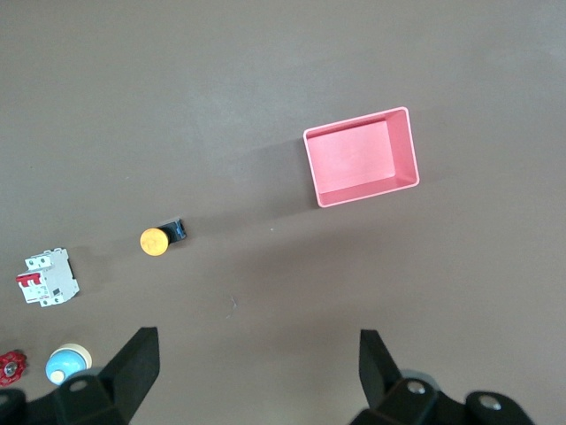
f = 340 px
hey, could you tell me where the yellow button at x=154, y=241 is compared to the gripper's fingertips? i'd like x, y, z in cm, with the camera's axes being x right, y up, z backward. -> -16.9, 2.2, -30.5
